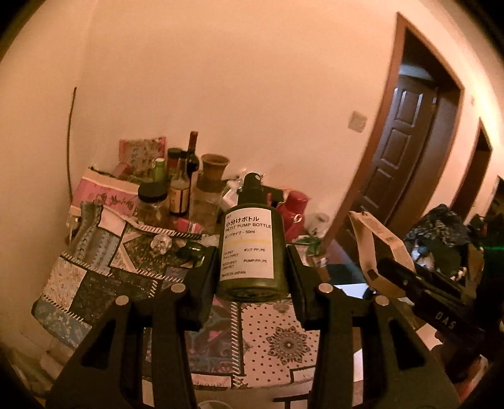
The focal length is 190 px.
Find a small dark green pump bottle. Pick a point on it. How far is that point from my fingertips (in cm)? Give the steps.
Where the fingertips would meet: at (252, 252), depth ≈ 13.1 cm
Small dark green pump bottle: at (252, 240), depth ≈ 9.3 cm
Forward = object depth − fingertip depth = 9.3 − 13.1 = -3.8 cm
Right of the fingertips ≈ 0.0 cm
Down from the fingertips ≈ -1.6 cm
Total distance = √(forward² + right² + down²) = √((-3.8)² + 0.0² + (-1.6)²) = 4.1 cm
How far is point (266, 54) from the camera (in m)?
0.570
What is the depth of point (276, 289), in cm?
8.3
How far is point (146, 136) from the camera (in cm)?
68.1
